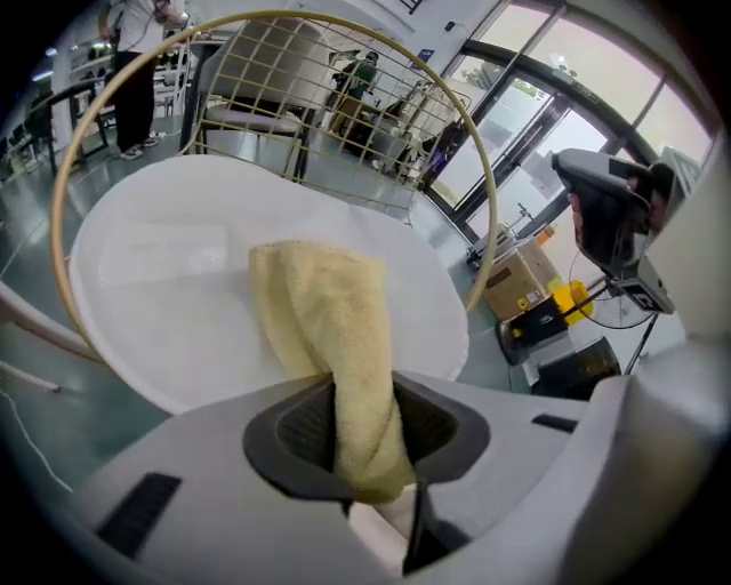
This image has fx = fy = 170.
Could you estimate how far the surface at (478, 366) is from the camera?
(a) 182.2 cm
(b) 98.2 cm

(b) 98.2 cm

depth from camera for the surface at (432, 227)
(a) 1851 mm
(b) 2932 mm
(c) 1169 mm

(a) 1851 mm

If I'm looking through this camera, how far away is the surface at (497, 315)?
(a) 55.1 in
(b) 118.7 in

(a) 55.1 in

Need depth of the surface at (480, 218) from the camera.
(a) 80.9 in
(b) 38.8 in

(a) 80.9 in

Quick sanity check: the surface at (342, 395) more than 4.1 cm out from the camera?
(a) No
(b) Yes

(b) Yes

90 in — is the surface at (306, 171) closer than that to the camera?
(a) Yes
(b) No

(a) Yes

